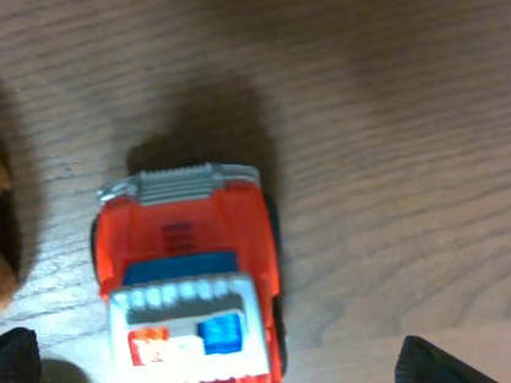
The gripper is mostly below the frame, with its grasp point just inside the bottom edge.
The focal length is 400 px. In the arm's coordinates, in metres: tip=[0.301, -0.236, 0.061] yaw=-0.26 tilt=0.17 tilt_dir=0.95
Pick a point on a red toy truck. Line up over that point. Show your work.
Red toy truck: at (184, 237)
Where the gripper would land: (210, 356)
Offset right in the image ≈ -0.007 m
Offset up in the image ≈ 0.022 m
Image right, in the arm's axes = (cos(yaw), sin(yaw)) = (cos(-0.26), sin(-0.26)) = (0.966, -0.257)
Image up, in the arm's axes = (-sin(yaw), cos(yaw)) = (0.257, 0.966)
Move = offset right * image right + offset up * image up = -0.007 * (0.966, -0.257) + 0.022 * (0.257, 0.966) = (-0.001, 0.023) m
Goal = tip + move = (0.301, -0.236) + (-0.001, 0.023) = (0.300, -0.213) m
Length of the move = sqrt((-0.001)^2 + 0.023^2) = 0.023 m
Already lined up (within 0.02 m)? 0.023 >= 0.02, so no
